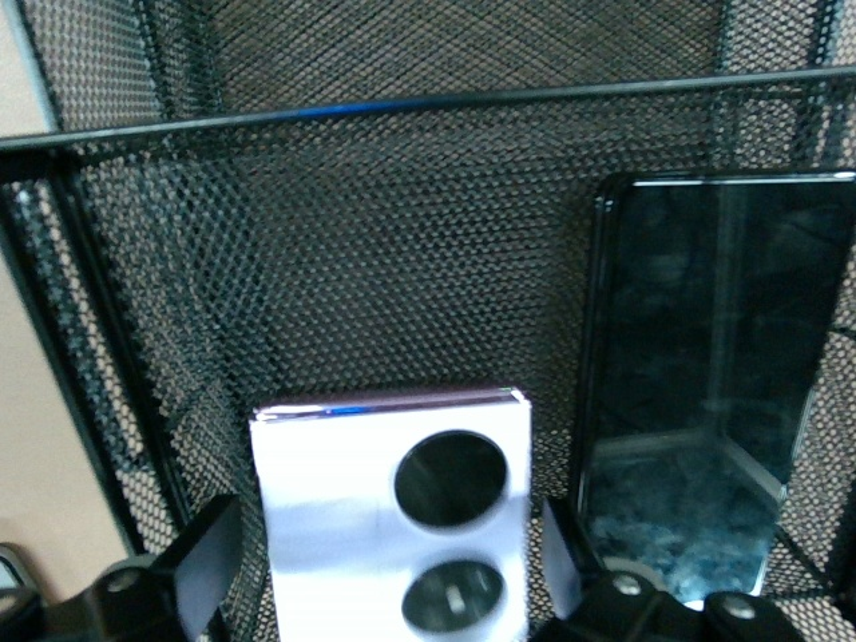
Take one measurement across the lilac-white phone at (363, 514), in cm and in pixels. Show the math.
Actual size ≈ 8.0 cm
Endpoints: (264, 514), (528, 514)
Size in the image = 528 - 264 = 264 px
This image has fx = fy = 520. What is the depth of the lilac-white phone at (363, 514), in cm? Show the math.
Depth = focal length * actual size / size in the image = 520 * 8.0 / 264 = 15.8 cm
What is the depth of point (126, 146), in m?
0.128
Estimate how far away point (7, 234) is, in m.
0.107
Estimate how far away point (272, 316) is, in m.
0.269
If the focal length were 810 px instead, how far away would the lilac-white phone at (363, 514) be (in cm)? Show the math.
Depth = focal length * actual size / size in the image = 810 * 8.0 / 264 = 24.5 cm
